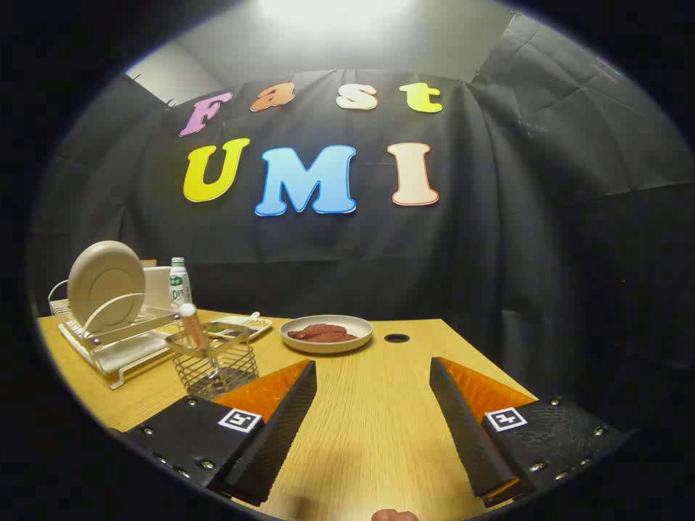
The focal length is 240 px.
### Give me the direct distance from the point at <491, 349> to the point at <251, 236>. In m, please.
0.977

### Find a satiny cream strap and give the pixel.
No satiny cream strap visible.

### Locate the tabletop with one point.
<371, 433>

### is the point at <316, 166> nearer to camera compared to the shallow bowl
No.

